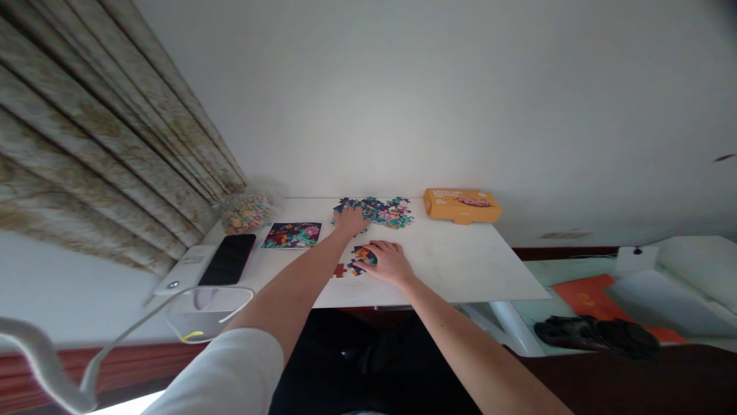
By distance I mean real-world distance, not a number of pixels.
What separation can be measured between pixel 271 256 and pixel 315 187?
41.1 cm

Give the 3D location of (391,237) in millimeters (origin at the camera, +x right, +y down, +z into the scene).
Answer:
(79, 118, 550)

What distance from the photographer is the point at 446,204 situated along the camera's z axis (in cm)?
60.0

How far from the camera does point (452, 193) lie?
64.1 centimetres

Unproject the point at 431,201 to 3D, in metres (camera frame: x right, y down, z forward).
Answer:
(0.226, -0.031, 0.613)

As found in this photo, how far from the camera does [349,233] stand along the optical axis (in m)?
0.47

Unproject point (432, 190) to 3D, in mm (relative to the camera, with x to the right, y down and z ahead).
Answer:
(245, -85, 654)

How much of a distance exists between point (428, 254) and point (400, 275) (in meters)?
0.15

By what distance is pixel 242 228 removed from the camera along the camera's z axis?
52.2cm

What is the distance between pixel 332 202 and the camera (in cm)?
67.5

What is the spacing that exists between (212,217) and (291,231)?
25.4 cm

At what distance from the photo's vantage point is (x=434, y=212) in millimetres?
599

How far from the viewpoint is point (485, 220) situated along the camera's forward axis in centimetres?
59.2

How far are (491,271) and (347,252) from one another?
379 mm

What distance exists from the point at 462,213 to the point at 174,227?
78.5 centimetres

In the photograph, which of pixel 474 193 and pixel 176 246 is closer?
pixel 176 246

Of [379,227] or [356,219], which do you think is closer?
[356,219]

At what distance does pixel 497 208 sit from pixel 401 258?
41.5cm

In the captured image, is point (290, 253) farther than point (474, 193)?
No

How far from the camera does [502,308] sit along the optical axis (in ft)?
2.07

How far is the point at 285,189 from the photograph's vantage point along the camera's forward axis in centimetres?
75.8
